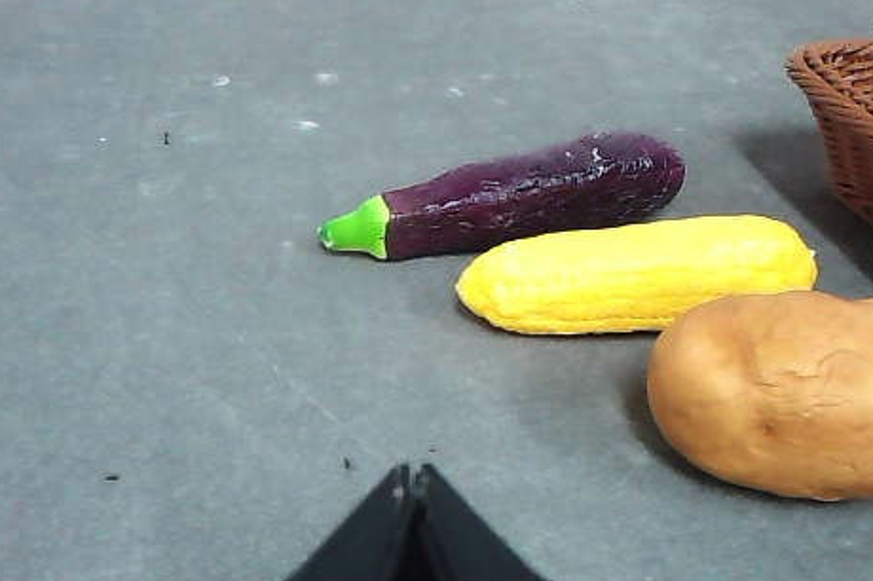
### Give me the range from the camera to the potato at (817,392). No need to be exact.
24 cm

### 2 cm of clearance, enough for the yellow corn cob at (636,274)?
no

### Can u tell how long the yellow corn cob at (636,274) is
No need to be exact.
14 cm

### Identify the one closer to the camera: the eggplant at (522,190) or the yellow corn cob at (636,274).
the yellow corn cob

